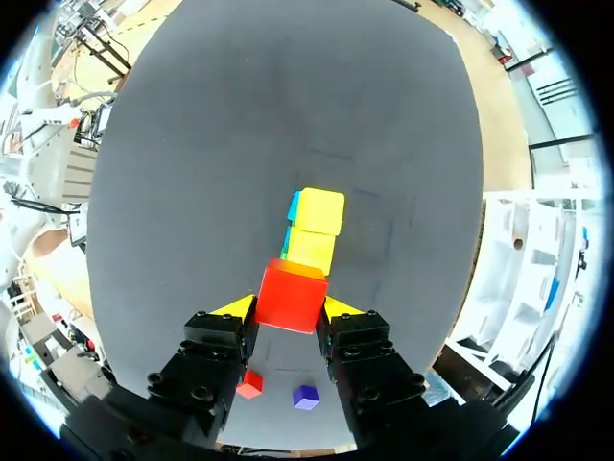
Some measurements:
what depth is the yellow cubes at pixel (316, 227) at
approximately 14.0 centimeters
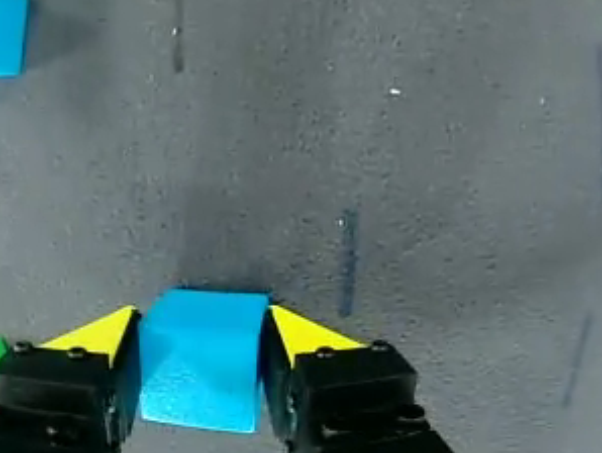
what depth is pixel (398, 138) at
approximately 10.9 centimeters
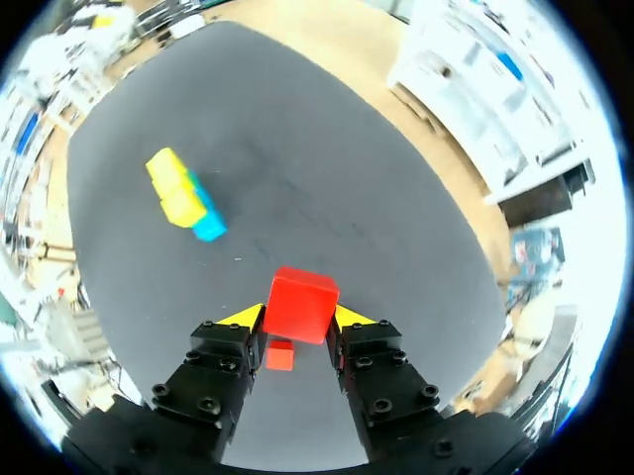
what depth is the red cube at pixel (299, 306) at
approximately 9.1 centimeters
